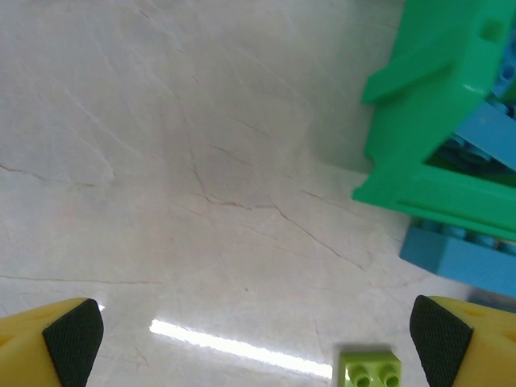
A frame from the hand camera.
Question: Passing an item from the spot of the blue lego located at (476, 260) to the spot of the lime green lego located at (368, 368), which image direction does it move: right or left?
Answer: left

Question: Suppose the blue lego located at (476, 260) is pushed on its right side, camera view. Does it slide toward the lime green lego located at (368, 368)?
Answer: yes

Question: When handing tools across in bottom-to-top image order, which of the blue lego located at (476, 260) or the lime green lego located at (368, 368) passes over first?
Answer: the lime green lego

